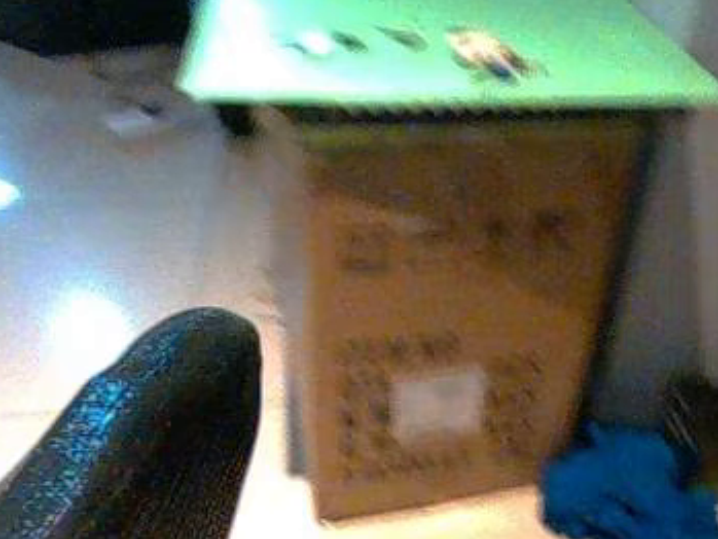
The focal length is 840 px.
* **the surface at (365, 496) vs the surface at (221, 445) farther:** surface at (365, 496)
* **distance between the surface at (521, 299) and the surface at (663, 202) (centimeters):** 19
* **the surface at (535, 437) to the surface at (315, 319) straight line (centimeters):** 32
* **camera-to-surface at (575, 276) distance (centimeters):** 83
* **estimated 3D distance, the surface at (575, 276) to the surface at (221, 445) (centimeters):** 78
* **the surface at (663, 202) observed depth (centimeters):** 86
* **the surface at (315, 319) depth (centimeters):** 79
